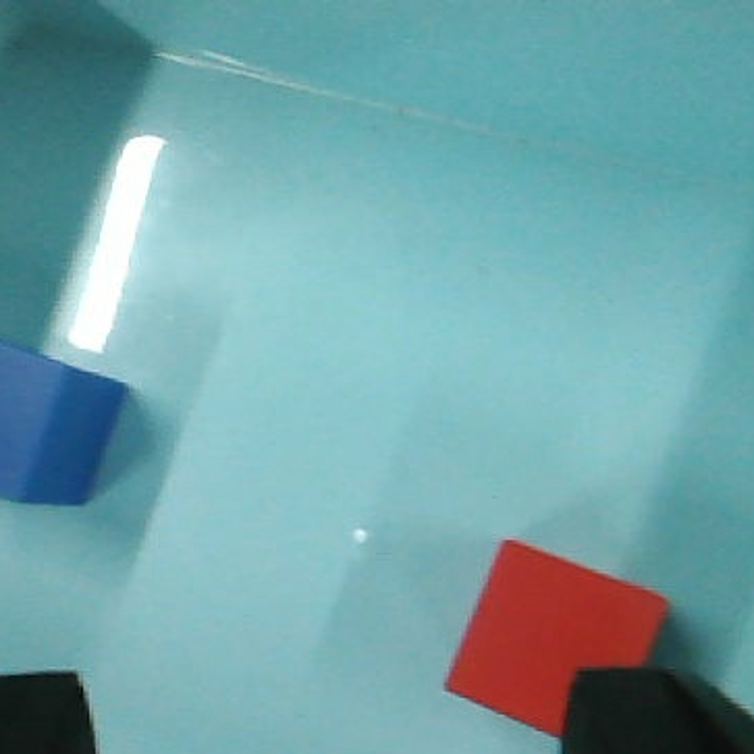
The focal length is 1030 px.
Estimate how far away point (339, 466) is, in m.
0.269
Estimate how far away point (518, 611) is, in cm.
22.0
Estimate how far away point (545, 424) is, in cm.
25.9
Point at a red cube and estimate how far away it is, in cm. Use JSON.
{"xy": [551, 617], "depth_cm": 21.8}
